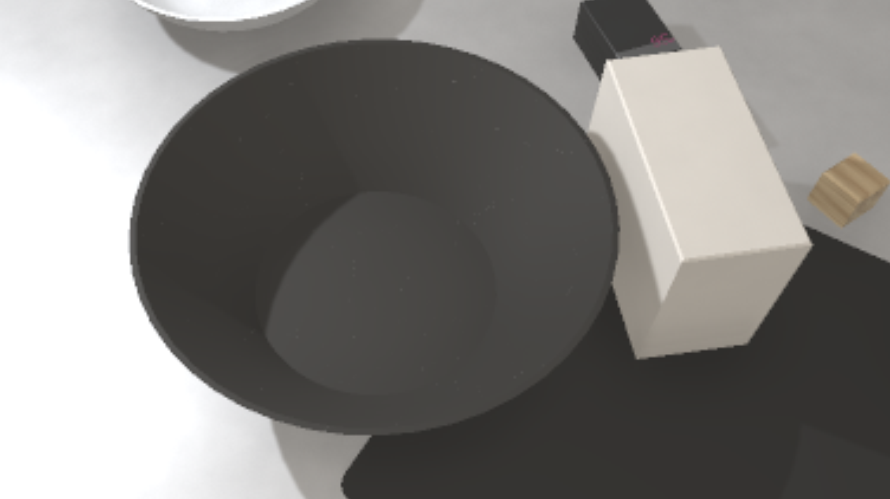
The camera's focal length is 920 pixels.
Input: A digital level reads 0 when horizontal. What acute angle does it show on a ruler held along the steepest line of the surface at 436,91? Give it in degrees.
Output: 54
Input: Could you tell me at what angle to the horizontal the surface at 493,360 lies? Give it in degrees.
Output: 54
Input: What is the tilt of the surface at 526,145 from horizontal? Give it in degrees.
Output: 54
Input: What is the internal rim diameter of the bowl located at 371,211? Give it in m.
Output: 0.224
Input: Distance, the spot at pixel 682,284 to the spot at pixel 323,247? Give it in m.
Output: 0.193
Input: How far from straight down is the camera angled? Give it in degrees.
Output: 35
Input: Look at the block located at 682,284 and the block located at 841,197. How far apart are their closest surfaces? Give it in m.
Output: 0.064
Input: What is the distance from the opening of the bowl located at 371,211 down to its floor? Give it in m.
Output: 0.066
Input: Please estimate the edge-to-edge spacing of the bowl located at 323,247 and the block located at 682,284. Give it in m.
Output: 0.010
